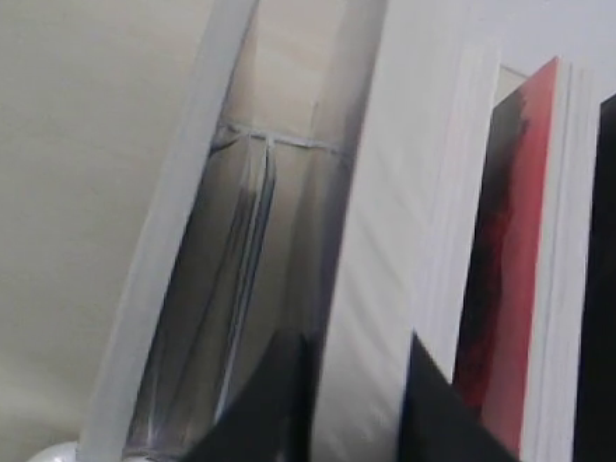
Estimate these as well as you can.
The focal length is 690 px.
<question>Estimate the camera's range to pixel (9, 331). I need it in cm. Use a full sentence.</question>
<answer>Measured from the camera, pixel (9, 331) is 38.3 centimetres away.</answer>
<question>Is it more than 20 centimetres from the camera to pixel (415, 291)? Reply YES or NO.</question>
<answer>NO</answer>
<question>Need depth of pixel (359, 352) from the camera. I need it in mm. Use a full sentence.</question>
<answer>Relative to the camera, pixel (359, 352) sits at a depth of 88 millimetres.</answer>
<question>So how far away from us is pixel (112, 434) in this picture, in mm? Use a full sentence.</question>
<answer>Along the camera's viewing axis, pixel (112, 434) is 177 millimetres out.</answer>
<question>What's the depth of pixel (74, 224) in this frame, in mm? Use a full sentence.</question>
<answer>Pixel (74, 224) is at a depth of 401 millimetres.</answer>
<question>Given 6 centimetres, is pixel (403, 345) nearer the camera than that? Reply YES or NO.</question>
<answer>NO</answer>
